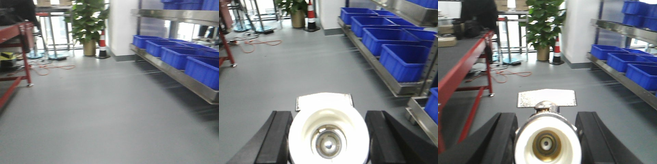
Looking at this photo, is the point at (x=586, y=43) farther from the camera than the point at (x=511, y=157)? yes
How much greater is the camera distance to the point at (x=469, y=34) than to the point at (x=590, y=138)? about 147.1 cm
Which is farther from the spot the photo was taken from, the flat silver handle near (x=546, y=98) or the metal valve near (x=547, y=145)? the flat silver handle
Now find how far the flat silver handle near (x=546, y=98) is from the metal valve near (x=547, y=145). about 15.4 cm
